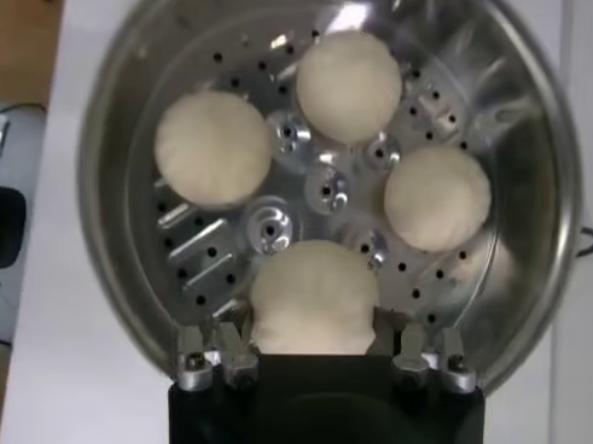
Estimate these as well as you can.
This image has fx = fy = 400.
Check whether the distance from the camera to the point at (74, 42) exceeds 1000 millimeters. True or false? False
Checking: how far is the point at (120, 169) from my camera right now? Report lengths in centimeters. ~24.8 centimeters
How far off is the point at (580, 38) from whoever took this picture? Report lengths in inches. ~19.6 inches
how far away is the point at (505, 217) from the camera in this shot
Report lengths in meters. ~0.277 meters
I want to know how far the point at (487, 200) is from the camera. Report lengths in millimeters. ~267 millimeters
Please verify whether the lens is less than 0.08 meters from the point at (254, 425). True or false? False
